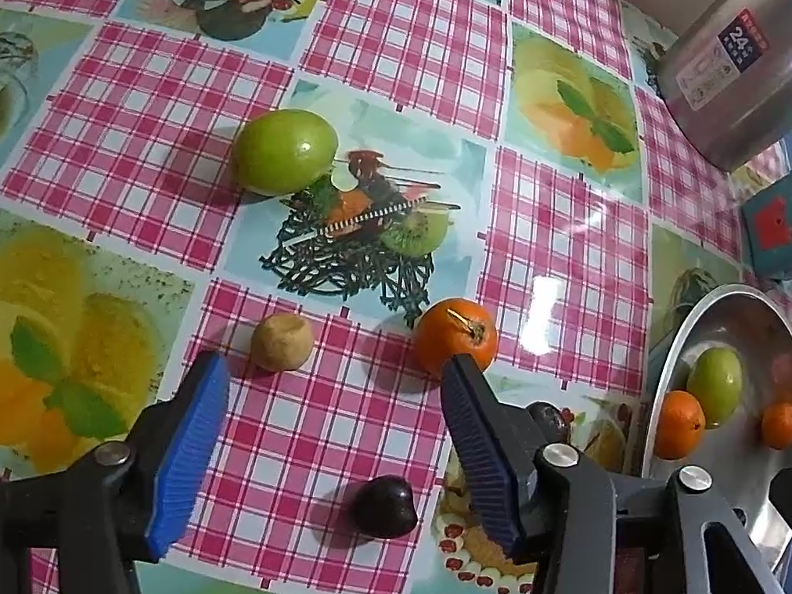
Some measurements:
- Which piece, right or left, would the green fruit at [284, 151] land in if the picture were sliced top to bottom at a point between the green fruit at [284, 151] and the orange at [680, 426]?
- left
- Nudging the orange at [680, 426] so it sits nearer the image's vertical centre line means moving it which way, right or left?
- left
- If the image is read out row by row starting from the top, is the green fruit at [284, 151] reached before the small tan fruit at [280, 338]?
- yes
